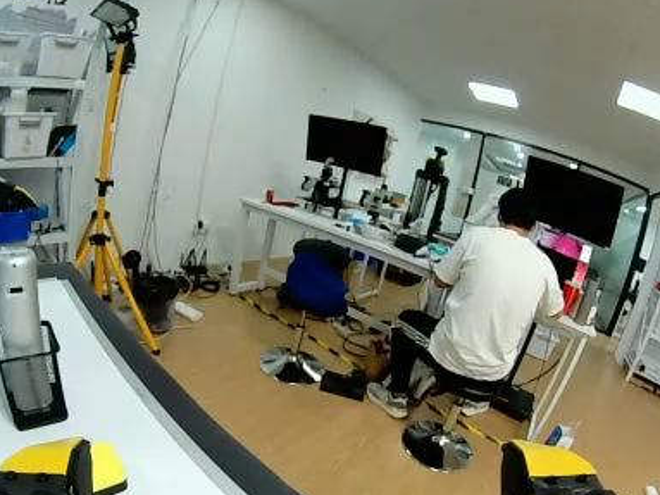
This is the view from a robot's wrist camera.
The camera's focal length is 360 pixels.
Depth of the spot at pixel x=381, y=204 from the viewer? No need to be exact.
2.9 meters
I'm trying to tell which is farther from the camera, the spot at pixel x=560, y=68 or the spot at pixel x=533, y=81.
the spot at pixel x=533, y=81
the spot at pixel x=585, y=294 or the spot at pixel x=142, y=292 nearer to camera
the spot at pixel x=585, y=294
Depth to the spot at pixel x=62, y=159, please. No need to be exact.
1.5 meters
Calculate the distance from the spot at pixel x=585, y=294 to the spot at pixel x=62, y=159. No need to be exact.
2.7 meters
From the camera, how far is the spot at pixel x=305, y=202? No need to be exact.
2.9 meters
